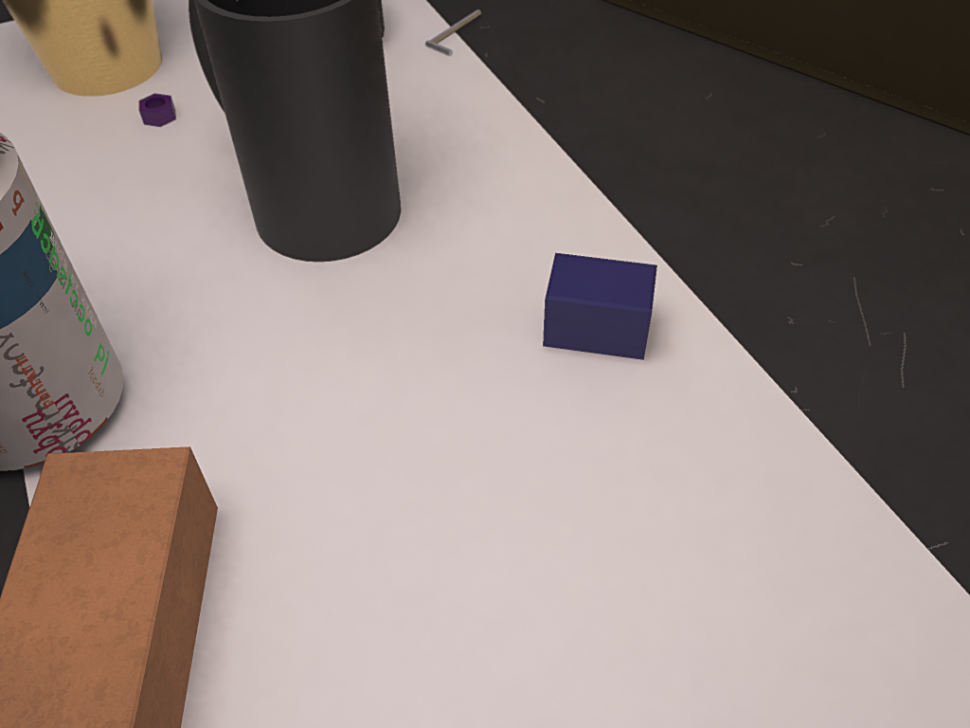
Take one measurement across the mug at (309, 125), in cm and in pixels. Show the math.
True size ≈ 6.3 cm
Opposite edges: (230, 134), (390, 116)
Size in pixels = √((390 - 230)² + (134 - 116)²) = 161 px
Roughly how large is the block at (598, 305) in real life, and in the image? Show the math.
True size ≈ 3.9 cm
Opposite edges: (545, 298), (651, 312)
Size in pixels = √((651 - 545)² + (312 - 298)²) = 107 px
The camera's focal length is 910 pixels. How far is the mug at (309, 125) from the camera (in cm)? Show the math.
Depth = focal length · true size / size in pixels = 910 · 6.3 / 161 = 35.6 cm
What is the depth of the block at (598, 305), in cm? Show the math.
Depth = focal length · true size / size in pixels = 910 · 3.9 / 107 = 33.2 cm
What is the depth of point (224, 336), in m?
0.36
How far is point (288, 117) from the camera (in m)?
0.33
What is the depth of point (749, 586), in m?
0.29
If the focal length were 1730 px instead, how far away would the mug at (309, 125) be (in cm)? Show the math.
Depth = focal length · true size / size in pixels = 1730 · 6.3 / 161 = 67.7 cm
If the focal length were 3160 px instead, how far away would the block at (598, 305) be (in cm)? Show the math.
Depth = focal length · true size / size in pixels = 3160 · 3.9 / 107 = 115.2 cm
